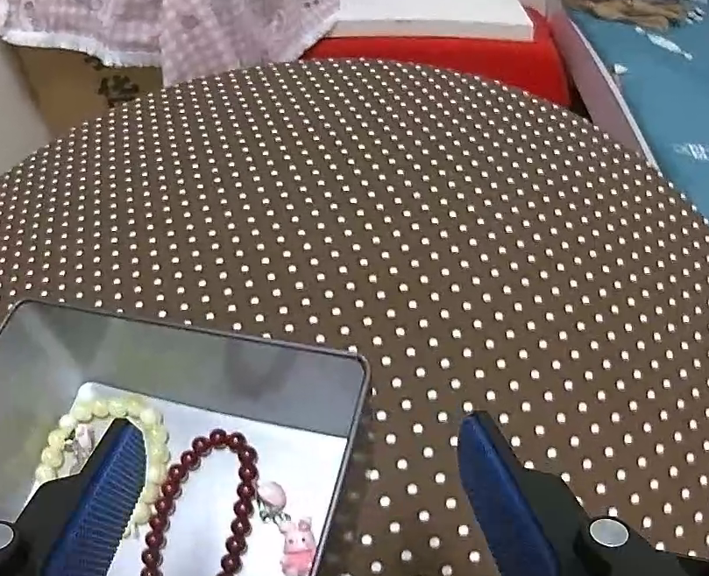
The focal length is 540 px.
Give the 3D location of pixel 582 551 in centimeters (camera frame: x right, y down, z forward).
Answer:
(3.7, 4.1, 7.2)

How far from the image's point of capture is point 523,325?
0.824 feet

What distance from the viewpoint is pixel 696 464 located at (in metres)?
0.196

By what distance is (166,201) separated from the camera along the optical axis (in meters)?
0.327

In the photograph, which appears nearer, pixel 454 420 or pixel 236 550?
pixel 236 550

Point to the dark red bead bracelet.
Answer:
(174,500)

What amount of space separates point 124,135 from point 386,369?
0.288 meters

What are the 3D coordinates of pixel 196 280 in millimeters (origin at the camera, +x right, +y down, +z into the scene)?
(-84, -4, 282)

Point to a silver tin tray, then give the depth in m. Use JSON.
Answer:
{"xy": [323, 364], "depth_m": 0.171}

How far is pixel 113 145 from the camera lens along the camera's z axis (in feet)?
1.235

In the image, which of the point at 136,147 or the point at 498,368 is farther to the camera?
the point at 136,147

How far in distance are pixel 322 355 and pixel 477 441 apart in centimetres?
7.0

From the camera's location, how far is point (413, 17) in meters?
1.266

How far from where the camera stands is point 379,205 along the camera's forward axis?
31.2cm

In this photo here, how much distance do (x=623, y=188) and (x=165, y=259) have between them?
285 millimetres

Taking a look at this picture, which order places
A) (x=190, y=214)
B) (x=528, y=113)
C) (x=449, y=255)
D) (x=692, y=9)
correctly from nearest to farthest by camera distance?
(x=449, y=255), (x=190, y=214), (x=528, y=113), (x=692, y=9)

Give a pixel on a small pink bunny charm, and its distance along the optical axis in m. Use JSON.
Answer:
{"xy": [295, 544], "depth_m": 0.186}

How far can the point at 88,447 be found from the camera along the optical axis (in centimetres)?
21.2

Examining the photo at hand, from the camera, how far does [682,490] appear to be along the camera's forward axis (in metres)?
0.190

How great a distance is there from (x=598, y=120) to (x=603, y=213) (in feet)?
3.192
